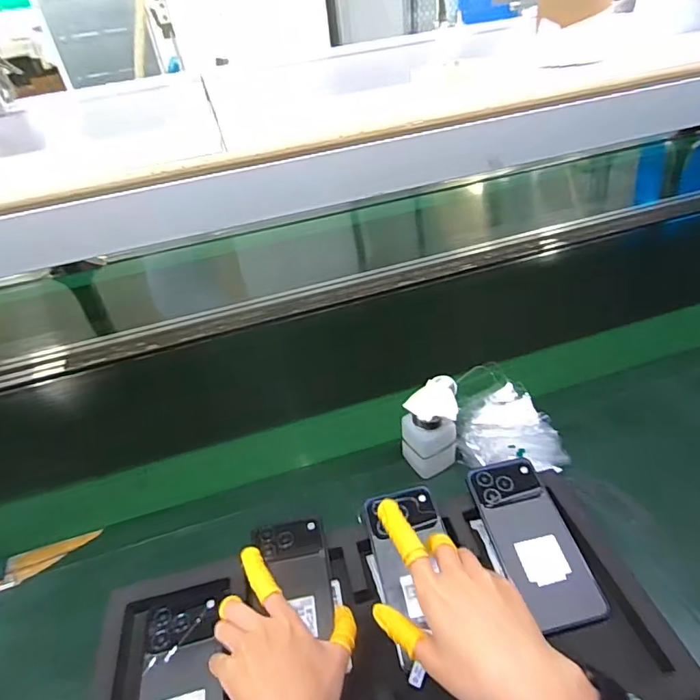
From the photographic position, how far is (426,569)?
34.3 centimetres

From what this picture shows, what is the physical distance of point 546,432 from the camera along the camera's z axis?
618 millimetres

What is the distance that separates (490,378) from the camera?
0.676 meters

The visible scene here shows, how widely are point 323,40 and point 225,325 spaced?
2.023m

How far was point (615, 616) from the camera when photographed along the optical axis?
42.6cm

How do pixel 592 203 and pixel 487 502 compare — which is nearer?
pixel 487 502

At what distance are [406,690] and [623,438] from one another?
0.428 m

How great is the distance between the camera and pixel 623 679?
397 millimetres

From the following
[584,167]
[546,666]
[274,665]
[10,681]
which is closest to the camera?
[546,666]

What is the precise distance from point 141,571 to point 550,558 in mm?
461

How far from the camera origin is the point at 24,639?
1.669ft

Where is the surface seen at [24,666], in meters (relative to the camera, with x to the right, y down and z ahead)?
(-0.336, 0.326, 0.490)

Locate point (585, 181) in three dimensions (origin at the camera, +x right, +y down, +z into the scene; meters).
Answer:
(1.051, -0.752, 2.119)

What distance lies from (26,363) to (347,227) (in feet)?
6.923

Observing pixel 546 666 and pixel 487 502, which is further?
pixel 487 502

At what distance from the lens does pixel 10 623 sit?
0.522m

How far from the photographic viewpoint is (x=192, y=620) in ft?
1.477

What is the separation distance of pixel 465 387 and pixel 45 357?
86.7 centimetres

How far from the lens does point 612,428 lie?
64.2cm

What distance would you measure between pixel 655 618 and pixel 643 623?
1.1 centimetres

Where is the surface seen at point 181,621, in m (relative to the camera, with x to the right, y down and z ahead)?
(-0.160, 0.257, 0.450)

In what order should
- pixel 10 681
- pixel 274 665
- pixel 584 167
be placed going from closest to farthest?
pixel 274 665, pixel 10 681, pixel 584 167

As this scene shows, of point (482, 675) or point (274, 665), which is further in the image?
point (274, 665)
